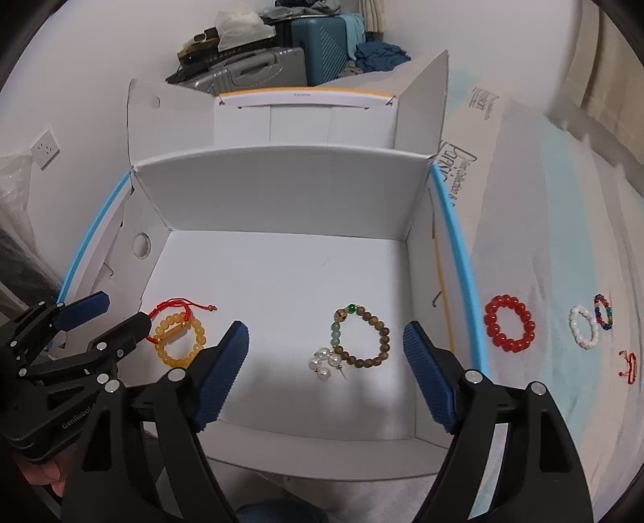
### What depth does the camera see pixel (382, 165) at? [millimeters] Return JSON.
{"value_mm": 208}

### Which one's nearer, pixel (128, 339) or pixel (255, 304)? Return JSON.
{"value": "pixel (128, 339)"}

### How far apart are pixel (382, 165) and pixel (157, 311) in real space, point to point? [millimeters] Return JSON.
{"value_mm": 291}

